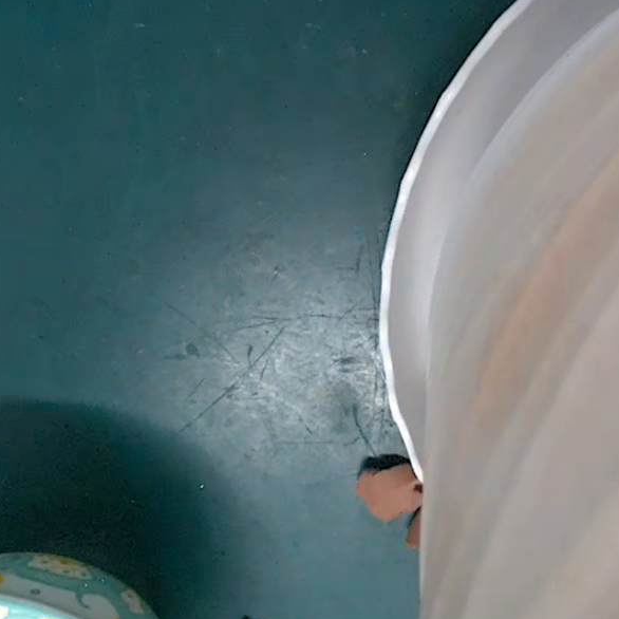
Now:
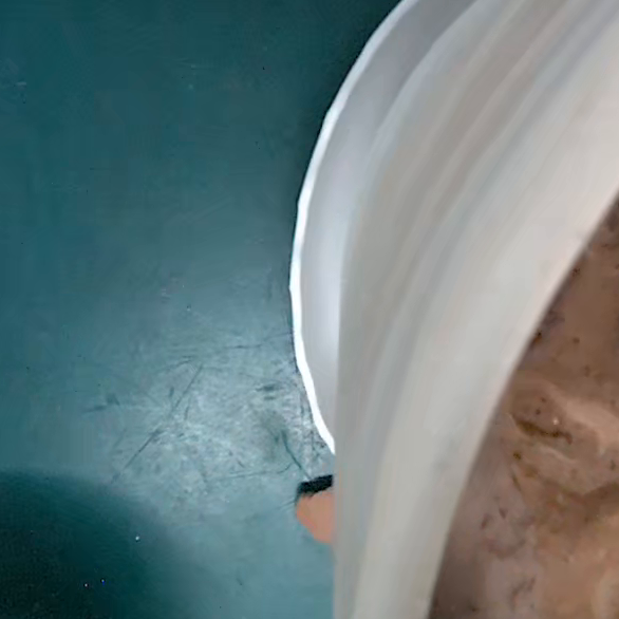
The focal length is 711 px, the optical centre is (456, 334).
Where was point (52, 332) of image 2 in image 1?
[142, 276]
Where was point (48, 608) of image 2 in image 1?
[110, 539]
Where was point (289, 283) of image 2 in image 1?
[381, 260]
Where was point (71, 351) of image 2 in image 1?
[158, 297]
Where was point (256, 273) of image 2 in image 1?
[347, 243]
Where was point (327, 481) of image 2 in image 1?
[394, 463]
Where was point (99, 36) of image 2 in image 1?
out of view
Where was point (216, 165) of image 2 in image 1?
[320, 129]
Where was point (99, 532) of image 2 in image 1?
[166, 475]
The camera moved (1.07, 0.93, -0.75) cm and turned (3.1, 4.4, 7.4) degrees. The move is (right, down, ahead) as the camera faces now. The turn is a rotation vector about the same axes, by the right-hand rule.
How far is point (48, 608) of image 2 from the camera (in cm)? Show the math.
Same point in image 1: (110, 539)
Lens distortion: small, but non-square pixels can throw off triangulation
Depth ≈ 25.5 cm
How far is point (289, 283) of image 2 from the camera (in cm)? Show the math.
Same point in image 1: (381, 260)
Lens distortion: small
Without the rotation = (381, 260) rotated by (-3.1, -4.4, -7.4) degrees = (319, 312)
Parallax in x = 319 - 289 = 30 px
Pixels from centre = 319 - 456 = -137 px
Depth = (focal length × move right - pixels from centre × move ahead) / parallax = (711 × 1.07 - (-137) × (-0.75)) / 30 = (760.77 - 102.75) / 30 = 658.02 / 30 = 21.9 cm
